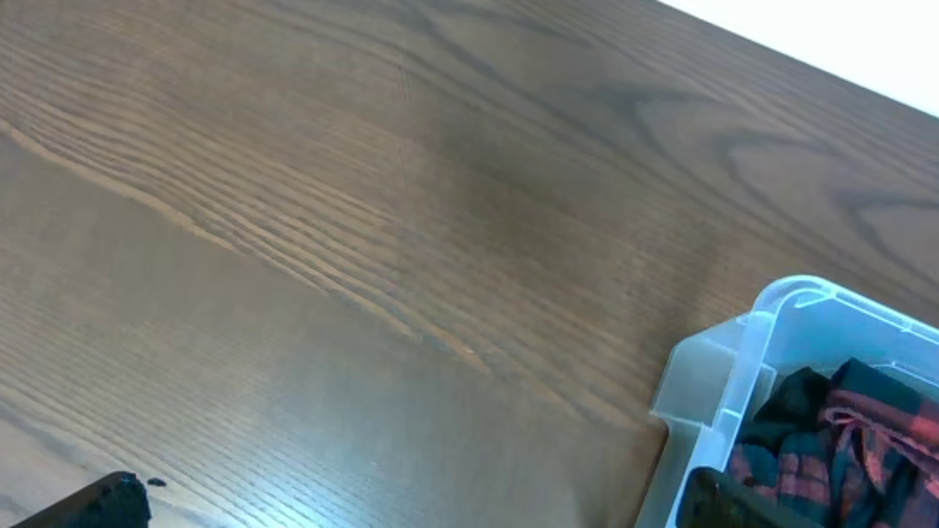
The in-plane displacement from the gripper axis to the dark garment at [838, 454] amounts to 0.262 m to the right and 0.155 m down.
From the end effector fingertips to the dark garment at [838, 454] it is 0.357 m.
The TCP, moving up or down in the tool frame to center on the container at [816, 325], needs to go 0.084 m down.
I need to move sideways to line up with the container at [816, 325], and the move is 0.246 m to the right.
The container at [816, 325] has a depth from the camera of 0.327 m.
